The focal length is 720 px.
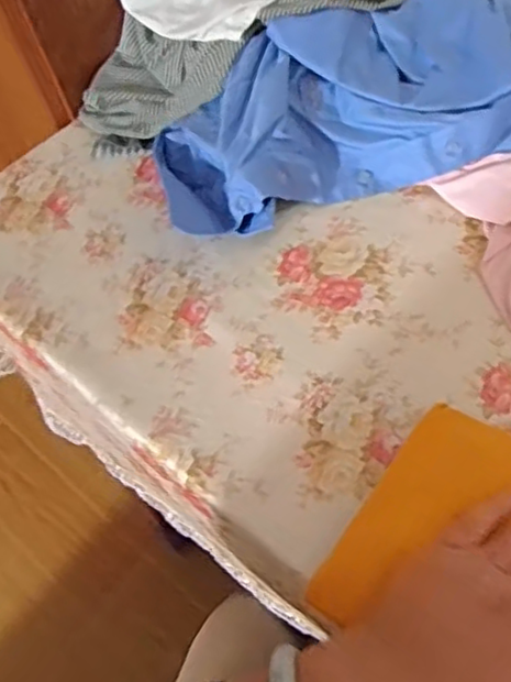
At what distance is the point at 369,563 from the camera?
420 millimetres

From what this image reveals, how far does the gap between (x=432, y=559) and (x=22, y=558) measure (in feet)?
3.65

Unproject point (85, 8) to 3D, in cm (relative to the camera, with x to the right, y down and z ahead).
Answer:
(-16.0, -31.5, 68.3)

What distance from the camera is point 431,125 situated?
572 millimetres

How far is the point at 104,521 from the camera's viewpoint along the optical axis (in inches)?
52.20

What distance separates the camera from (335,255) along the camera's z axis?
0.57 m

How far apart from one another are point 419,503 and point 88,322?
292mm

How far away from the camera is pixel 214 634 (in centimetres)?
73.7

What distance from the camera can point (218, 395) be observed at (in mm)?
523

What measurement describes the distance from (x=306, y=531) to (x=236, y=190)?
26.8 centimetres

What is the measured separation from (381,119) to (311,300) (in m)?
0.17

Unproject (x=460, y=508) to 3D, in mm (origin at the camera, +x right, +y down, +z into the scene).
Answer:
(120, 97, 418)

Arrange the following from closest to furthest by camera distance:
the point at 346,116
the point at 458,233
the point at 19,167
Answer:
the point at 458,233 < the point at 346,116 < the point at 19,167

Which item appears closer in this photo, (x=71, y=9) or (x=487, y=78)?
(x=487, y=78)

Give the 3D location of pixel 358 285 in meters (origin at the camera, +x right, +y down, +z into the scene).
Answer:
(0.080, -0.043, 0.550)

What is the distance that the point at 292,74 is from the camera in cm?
62.0

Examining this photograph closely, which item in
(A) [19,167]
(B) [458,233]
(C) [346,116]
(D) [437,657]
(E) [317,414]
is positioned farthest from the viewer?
(A) [19,167]

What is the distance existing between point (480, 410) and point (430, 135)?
237mm

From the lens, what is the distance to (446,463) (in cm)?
43.5

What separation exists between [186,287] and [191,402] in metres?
0.11

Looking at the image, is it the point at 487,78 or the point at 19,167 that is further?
the point at 19,167

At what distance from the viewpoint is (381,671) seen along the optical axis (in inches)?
13.99

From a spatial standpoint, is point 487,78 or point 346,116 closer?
point 487,78
